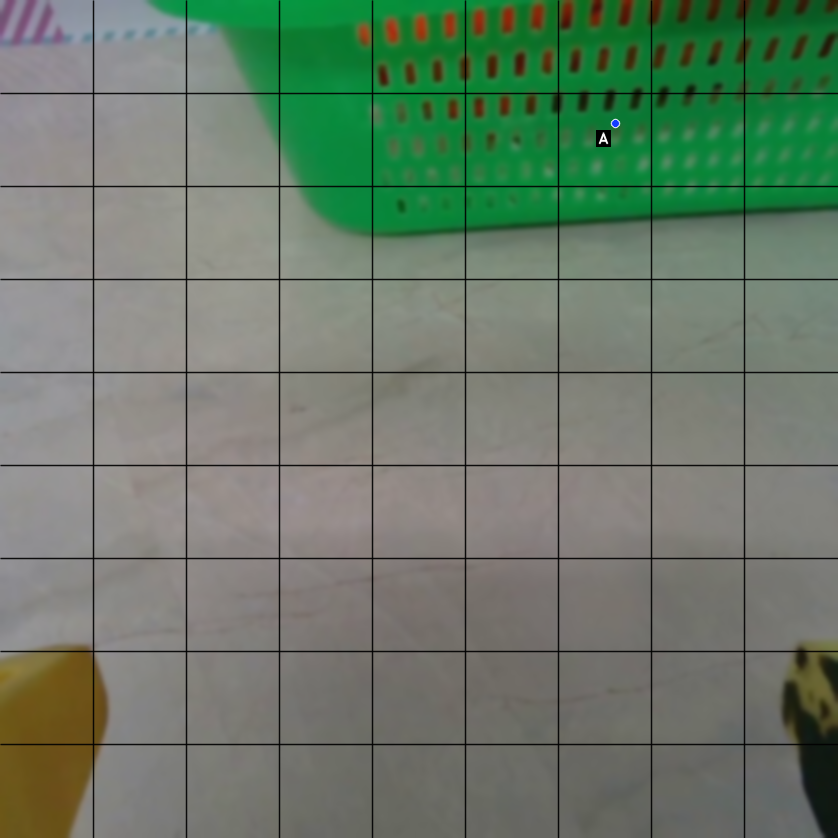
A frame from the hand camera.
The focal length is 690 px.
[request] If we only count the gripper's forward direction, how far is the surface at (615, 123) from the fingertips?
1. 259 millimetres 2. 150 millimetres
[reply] 2
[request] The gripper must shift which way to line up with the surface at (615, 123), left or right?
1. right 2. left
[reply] 1
